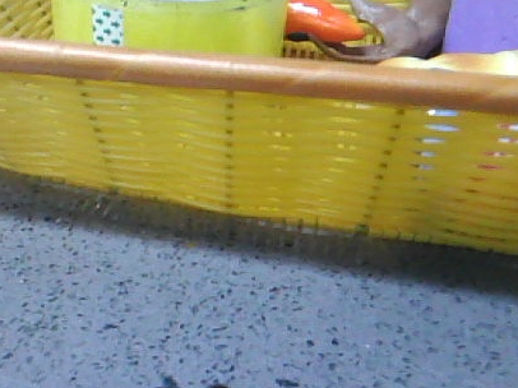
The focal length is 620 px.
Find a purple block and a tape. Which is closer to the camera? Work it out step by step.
Purple block: pixel (507, 9), depth ≈ 28.5 cm
Tape: pixel (170, 9), depth ≈ 25.1 cm
Compare the depths: 25.1 < 28.5
Answer: tape
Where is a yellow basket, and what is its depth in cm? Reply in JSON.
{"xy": [453, 158], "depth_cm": 17.4}
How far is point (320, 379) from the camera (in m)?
0.177
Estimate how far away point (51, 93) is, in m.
0.188
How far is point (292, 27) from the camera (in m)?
0.340
